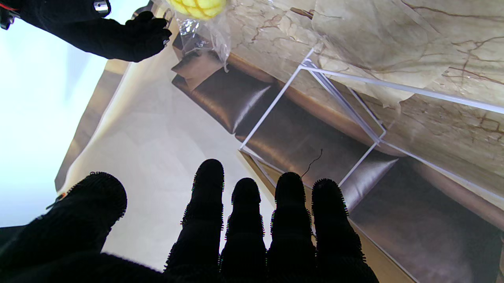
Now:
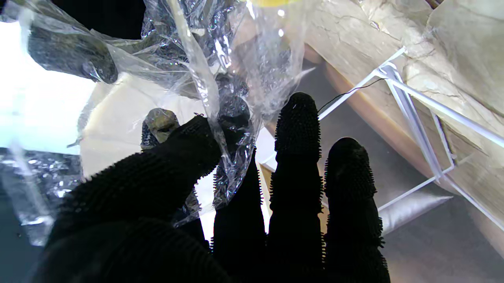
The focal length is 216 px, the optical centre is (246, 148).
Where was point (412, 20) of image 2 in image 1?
[307, 29]
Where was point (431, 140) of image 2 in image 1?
[360, 112]
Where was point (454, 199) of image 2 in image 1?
[400, 160]
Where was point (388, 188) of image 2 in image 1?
[350, 166]
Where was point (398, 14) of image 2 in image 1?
[300, 28]
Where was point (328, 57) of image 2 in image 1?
[278, 75]
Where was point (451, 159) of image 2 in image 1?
[381, 124]
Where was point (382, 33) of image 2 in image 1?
[299, 43]
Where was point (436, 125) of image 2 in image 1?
[357, 99]
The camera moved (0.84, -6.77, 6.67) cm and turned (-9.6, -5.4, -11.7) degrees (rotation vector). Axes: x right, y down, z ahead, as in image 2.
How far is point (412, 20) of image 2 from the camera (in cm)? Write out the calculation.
Same point in image 1: (307, 29)
Lens distortion: small
With the camera's turn undone = (307, 29) rotated by (9.6, 5.4, 11.7) degrees = (369, -9)
Shift in x = 369 − 412 = -43 px
Pixels from centre = 369 − 246 = 123 px
Depth = (focal length × move right − pixels from centre × move ahead) ÷ shift = (216 × 0.84 − 123 × 6.67) ÷ (-43) = (181.44 − 820.41) ÷ (-43) = -638.97 ÷ (-43) = 14.9 cm
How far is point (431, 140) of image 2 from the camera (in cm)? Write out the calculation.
Same point in image 1: (360, 112)
Lens distortion: small
With the camera's turn undone = (360, 112) rotated by (9.6, 5.4, 11.7) degrees = (401, 99)
Shift in y = 99 − 140 = -41 px
Pixels from centre = 99 − 148 = -49 px
Depth = (focal length × move down − pixels from centre × move ahead) ÷ shift = (216 × (-6.77) − (-49) × 6.67) ÷ (-41) = (-1462.32 − (-326.83)) ÷ (-41) = -1135.49 ÷ (-41) = 27.7 cm
